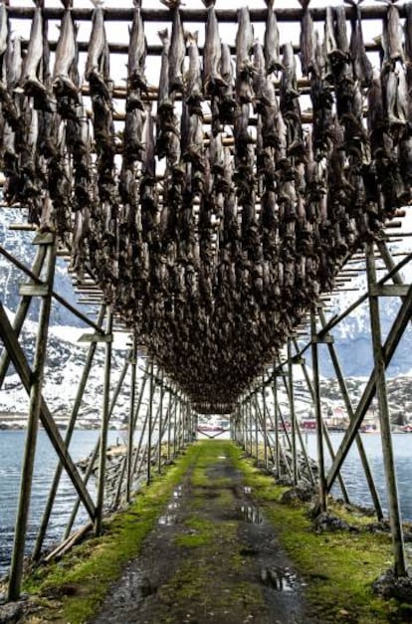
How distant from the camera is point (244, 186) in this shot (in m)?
6.34

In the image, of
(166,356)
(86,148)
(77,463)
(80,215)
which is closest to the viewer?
(86,148)

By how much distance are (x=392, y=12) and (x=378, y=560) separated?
9.20m

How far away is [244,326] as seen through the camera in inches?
642

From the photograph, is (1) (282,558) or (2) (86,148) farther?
(1) (282,558)

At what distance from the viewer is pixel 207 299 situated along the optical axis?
1198 centimetres

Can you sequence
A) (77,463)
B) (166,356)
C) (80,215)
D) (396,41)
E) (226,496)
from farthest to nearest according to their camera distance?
(77,463) → (166,356) → (226,496) → (80,215) → (396,41)

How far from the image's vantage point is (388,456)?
27.4 feet

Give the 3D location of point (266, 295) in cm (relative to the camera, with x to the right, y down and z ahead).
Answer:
(143, -40, 1170)

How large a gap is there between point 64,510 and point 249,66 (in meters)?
37.6

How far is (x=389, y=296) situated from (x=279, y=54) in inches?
218

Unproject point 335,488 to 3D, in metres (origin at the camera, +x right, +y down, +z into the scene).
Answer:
(11.65, 15.80, 44.12)

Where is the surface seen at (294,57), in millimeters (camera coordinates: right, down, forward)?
(858, -2483, 4793)

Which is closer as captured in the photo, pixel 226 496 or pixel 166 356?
pixel 226 496

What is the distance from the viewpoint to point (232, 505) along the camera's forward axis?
54.8 ft

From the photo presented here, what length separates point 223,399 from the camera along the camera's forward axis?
49.8m

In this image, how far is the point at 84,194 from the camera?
6.51m

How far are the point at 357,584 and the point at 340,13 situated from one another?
8.27m

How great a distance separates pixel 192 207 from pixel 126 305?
5.71 m

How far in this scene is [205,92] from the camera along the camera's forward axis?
452cm

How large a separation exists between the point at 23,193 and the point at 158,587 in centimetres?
662

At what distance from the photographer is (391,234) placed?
9156 millimetres

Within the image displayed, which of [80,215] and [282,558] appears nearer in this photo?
[80,215]
